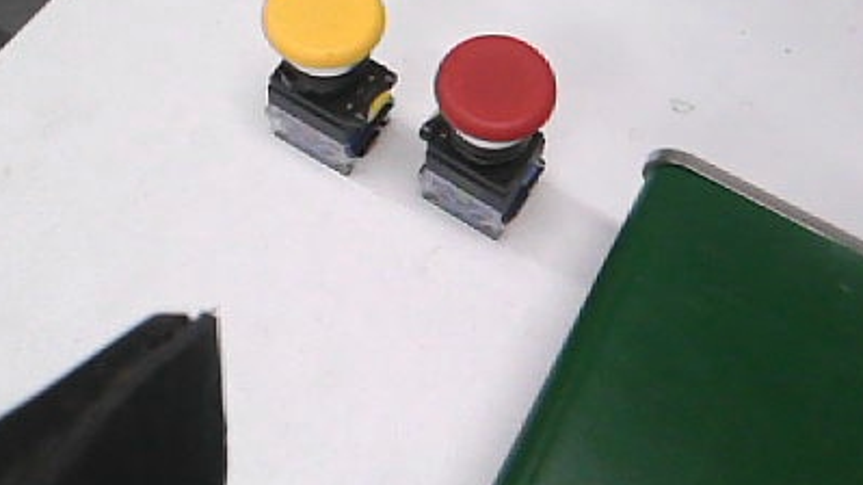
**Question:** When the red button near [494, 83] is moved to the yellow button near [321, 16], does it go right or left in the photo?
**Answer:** left

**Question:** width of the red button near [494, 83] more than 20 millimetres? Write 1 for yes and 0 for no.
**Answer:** 1

